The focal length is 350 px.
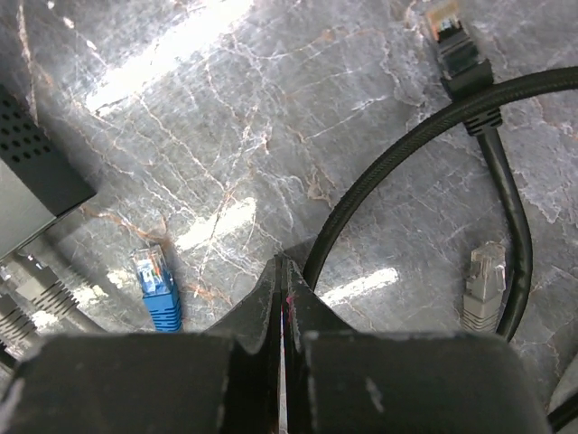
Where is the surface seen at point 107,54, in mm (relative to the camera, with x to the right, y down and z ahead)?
(-64, -58, 125)

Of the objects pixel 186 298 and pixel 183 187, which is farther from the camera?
pixel 186 298

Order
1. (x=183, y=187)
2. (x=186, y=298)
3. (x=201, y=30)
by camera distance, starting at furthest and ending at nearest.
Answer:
1. (x=186, y=298)
2. (x=183, y=187)
3. (x=201, y=30)

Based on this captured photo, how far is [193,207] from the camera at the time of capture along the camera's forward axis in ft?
0.478

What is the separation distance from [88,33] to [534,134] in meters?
0.161

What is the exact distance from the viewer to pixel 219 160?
0.137 m

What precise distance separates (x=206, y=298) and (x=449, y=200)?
11.3 cm

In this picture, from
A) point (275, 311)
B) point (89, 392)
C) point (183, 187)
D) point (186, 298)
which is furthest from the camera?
point (186, 298)

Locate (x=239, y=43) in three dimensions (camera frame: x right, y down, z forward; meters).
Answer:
(-0.016, -0.059, 0.120)

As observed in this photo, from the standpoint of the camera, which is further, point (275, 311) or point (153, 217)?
point (153, 217)

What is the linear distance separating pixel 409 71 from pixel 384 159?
31mm

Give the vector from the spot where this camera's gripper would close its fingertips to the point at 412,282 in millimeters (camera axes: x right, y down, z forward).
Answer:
(56, 7, 2)

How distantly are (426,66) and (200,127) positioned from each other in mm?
83

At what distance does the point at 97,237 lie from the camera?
15.5cm

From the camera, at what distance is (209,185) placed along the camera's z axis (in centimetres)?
14.1

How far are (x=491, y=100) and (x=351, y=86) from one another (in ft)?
0.145

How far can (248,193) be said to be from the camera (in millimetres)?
141

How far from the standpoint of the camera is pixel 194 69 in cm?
12.4

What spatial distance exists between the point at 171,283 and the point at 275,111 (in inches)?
3.48

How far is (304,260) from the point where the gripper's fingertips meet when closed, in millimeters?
10

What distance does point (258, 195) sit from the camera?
141 millimetres

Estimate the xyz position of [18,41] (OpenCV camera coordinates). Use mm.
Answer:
(-96, -63, 125)

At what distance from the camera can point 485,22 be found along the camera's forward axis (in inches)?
4.39

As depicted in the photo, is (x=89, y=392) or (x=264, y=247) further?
(x=264, y=247)

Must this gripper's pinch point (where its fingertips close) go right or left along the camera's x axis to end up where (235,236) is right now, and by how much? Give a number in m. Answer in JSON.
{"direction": "left", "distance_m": 0.020}

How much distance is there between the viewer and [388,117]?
125 millimetres

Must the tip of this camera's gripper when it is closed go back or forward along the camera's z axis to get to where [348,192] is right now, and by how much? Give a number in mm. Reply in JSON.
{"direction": "back", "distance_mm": 21}
